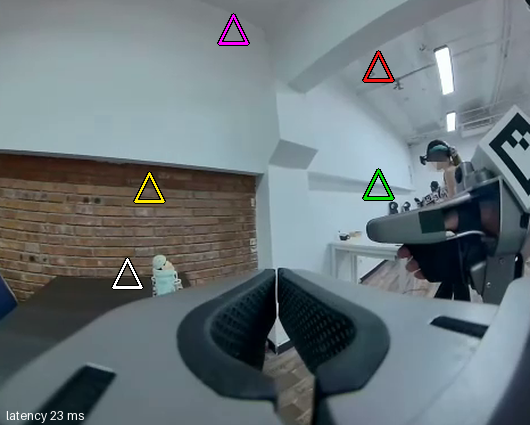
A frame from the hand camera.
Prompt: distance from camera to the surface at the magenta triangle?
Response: 49.3 inches

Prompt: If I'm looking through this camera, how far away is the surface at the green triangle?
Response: 108.0 inches

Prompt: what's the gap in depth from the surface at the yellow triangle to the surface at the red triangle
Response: 29.5 inches

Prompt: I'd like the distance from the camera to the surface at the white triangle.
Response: 38.8 inches

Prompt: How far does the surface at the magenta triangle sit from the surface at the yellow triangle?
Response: 73.9 inches

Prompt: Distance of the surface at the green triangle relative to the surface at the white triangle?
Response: 140.3 inches

